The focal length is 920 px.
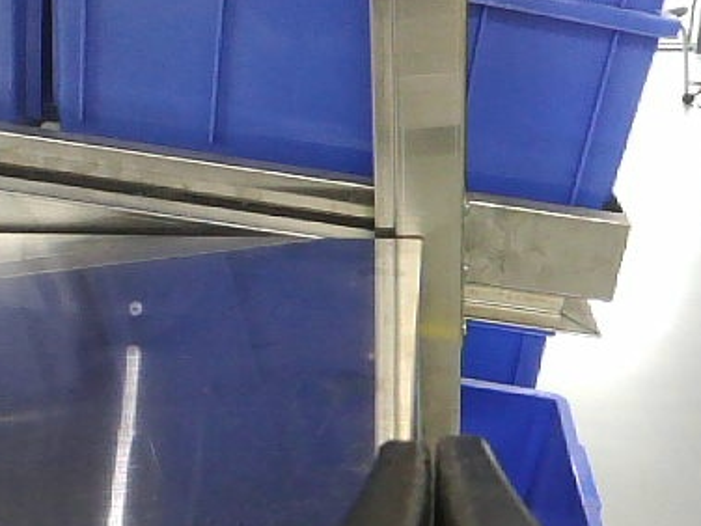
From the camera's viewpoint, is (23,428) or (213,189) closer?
(23,428)

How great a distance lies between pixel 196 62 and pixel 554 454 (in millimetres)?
750

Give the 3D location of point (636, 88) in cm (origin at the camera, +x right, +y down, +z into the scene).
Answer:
(22.3, -13.7, 70.9)

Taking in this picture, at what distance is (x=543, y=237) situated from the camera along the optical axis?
0.715 metres

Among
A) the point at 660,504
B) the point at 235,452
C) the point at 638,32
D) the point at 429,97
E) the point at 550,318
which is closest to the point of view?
the point at 235,452

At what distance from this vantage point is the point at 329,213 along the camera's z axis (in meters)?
0.705

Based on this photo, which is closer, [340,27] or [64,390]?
[64,390]

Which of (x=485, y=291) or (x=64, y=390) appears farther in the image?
(x=485, y=291)

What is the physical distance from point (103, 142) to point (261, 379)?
1.053 feet

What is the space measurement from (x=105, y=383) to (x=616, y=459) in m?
1.495

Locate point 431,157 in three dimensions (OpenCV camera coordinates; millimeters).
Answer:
(57, -74, 643)

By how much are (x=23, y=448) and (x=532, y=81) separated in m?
0.463

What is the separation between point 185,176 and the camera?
0.715 m

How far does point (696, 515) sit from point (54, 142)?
4.421 feet

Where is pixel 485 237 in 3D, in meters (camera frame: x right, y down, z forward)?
(0.106, -0.020, 0.720)

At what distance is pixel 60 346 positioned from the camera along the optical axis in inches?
20.22

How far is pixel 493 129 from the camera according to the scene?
72.9 cm

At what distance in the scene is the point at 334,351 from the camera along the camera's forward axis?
501 mm

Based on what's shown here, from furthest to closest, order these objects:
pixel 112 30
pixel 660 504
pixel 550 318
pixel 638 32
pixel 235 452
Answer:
pixel 660 504
pixel 550 318
pixel 112 30
pixel 638 32
pixel 235 452

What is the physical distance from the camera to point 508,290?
0.754 m

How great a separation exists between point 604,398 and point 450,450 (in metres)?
1.972

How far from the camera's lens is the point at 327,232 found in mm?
694

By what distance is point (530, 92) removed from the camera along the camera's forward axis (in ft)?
2.344
